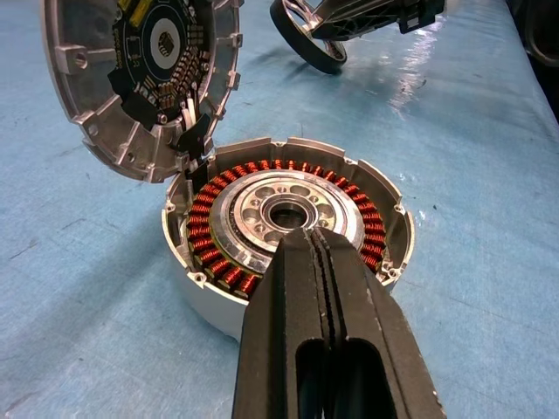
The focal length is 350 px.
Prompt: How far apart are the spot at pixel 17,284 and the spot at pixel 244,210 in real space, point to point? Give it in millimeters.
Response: Around 93 mm.

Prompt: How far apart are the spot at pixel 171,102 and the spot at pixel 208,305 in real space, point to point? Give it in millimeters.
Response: Around 74 mm.

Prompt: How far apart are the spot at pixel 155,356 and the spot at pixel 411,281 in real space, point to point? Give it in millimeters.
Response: Around 109 mm.

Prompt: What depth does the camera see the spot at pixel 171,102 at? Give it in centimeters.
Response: Maybe 12.6 cm.

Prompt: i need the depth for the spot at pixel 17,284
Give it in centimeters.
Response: Depth: 13.2 cm.

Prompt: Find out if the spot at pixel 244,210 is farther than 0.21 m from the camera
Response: No.

